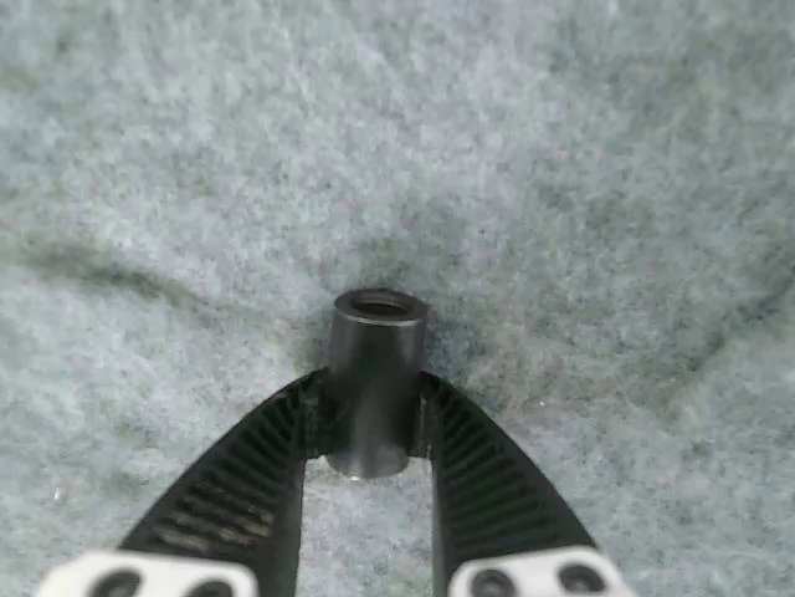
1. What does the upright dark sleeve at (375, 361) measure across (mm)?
17 mm
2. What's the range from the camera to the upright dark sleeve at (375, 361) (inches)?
4.2 in
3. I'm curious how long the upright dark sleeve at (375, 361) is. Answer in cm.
3.9 cm
